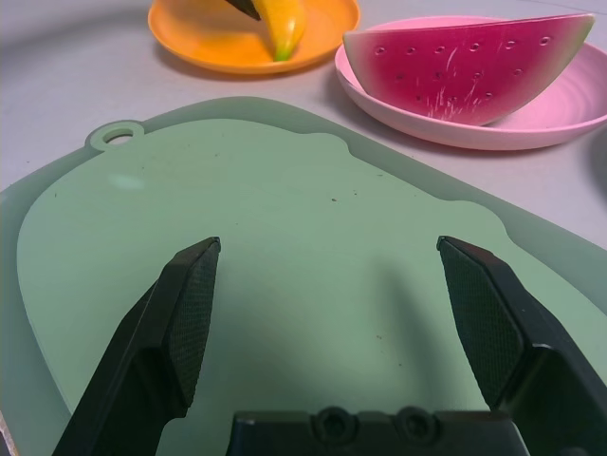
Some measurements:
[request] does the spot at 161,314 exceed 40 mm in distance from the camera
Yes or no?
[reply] yes
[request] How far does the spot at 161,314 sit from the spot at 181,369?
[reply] about 13 mm
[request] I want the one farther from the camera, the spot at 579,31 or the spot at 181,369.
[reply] the spot at 579,31
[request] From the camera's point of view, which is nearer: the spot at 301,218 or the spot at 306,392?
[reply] the spot at 306,392
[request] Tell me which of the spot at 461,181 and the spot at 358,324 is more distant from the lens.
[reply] the spot at 461,181
